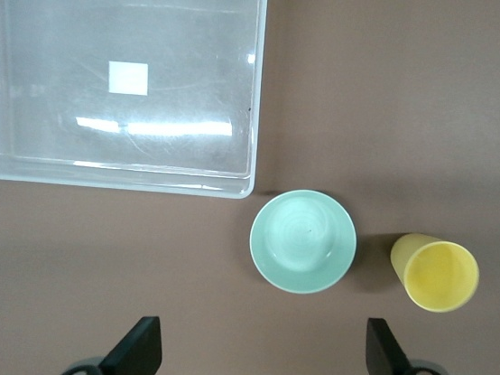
If grasping right here misses the cup, was the gripper too far to the right or left in the camera view? -> left
Would pushing the cup toward the gripper mean moving it rightward in the camera's view? -> no
